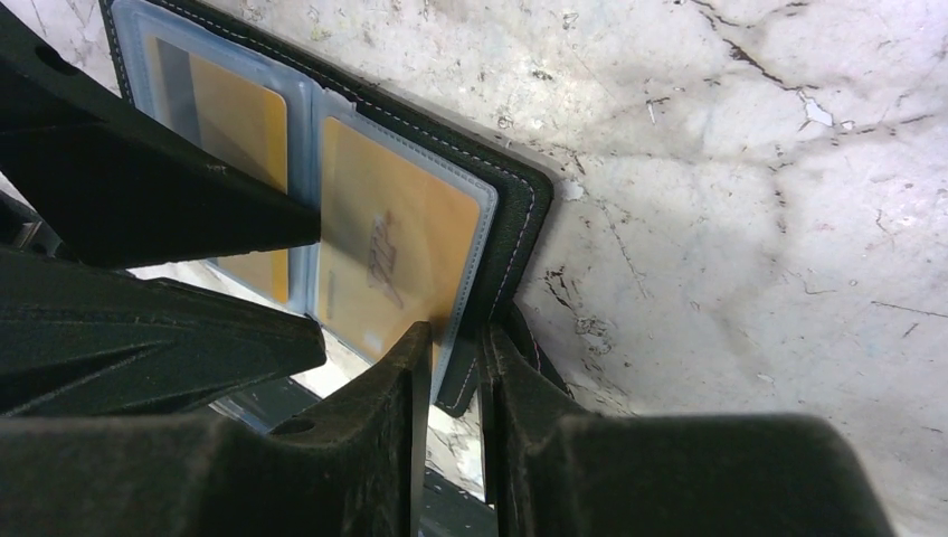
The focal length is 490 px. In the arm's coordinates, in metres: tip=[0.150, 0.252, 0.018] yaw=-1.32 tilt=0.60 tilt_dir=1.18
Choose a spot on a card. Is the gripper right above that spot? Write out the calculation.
Card: pixel (399, 218)
Going straight down, the gripper lands at: (455, 331)
Gap right in the image ≈ -0.017 m
Gap up in the image ≈ 0.035 m
Image right, in the arm's axes = (cos(yaw), sin(yaw)) = (cos(-1.32), sin(-1.32)) = (0.248, -0.969)
Image up, in the arm's axes = (-sin(yaw), cos(yaw)) = (0.969, 0.248)
Move = gap right × image right + gap up × image up = -0.017 × (0.248, -0.969) + 0.035 × (0.969, 0.248) = (0.030, 0.025) m
Target = tip + move = (0.150, 0.252) + (0.030, 0.025) = (0.180, 0.277) m
Length of the move = √(0.030² + 0.025²) = 0.039 m
Lined up (within 0.02 m)? 0.039 ≥ 0.02, so no
